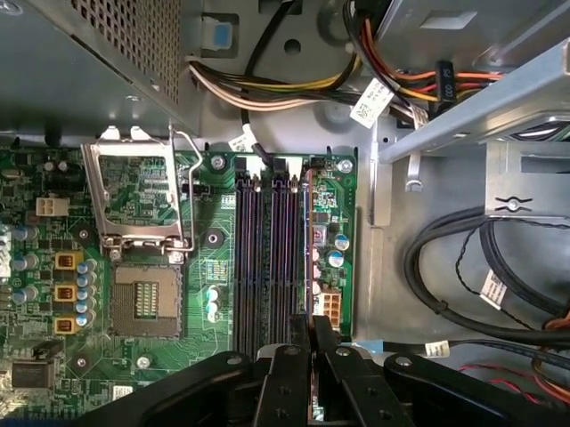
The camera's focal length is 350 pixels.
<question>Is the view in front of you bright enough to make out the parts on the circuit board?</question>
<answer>Yes, the scene is lit well enough to make out the parts on the board.</answer>
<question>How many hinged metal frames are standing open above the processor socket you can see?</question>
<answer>Just one.</answer>
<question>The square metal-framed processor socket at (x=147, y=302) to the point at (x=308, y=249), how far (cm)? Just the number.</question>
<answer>9.8</answer>
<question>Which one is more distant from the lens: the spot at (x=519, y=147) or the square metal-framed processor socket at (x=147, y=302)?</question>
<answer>square metal-framed processor socket at (x=147, y=302)</answer>
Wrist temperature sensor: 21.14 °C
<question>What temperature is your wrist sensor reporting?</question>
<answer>My wrist temperature sensor reads 21.14 °C.</answer>
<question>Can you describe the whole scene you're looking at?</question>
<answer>I'm looking down into an open metal computer case with a green circuit board on the left side. Bundles of black and coloured cables run along the top and right of the case. My black gripper reaches in from the bottom of the view.</answer>
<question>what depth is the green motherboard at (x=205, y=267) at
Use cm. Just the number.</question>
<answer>20.2</answer>
